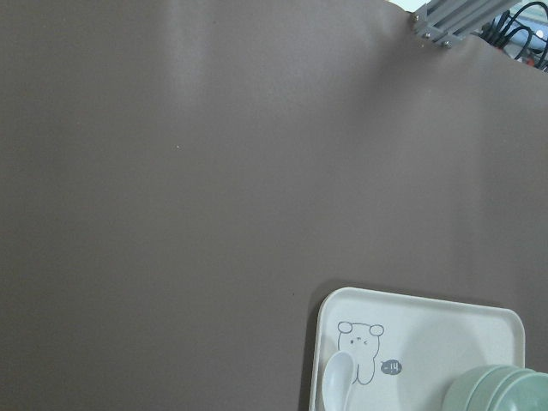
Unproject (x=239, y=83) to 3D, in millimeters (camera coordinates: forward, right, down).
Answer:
(417, -36, -127)

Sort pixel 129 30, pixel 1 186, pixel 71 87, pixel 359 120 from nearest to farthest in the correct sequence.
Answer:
pixel 1 186
pixel 71 87
pixel 129 30
pixel 359 120

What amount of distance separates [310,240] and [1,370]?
0.289 m

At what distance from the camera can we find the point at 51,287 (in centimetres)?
32.3

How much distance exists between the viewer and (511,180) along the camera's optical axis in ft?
1.854

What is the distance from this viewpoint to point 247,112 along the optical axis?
1.364 feet

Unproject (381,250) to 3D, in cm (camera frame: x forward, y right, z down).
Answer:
(45.8, 12.3, 5.2)

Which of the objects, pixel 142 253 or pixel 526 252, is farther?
pixel 526 252

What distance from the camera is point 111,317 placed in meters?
0.337

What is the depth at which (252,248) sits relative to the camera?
0.397 m

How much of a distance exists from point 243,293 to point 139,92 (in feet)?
0.706

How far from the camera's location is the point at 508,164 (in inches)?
22.33

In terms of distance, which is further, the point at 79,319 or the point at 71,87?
the point at 71,87

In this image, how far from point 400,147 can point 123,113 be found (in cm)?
32.0

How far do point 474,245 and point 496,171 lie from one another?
11.7 cm

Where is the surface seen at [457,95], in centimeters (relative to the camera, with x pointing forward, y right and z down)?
(54.5, 25.0, -15.0)

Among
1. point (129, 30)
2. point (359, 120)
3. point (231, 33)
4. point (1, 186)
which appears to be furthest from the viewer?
point (359, 120)

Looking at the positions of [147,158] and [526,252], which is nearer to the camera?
[147,158]

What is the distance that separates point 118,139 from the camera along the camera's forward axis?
14.22 inches

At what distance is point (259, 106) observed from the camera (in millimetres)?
423

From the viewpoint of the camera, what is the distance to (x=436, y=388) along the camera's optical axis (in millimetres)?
460

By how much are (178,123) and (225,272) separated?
150mm
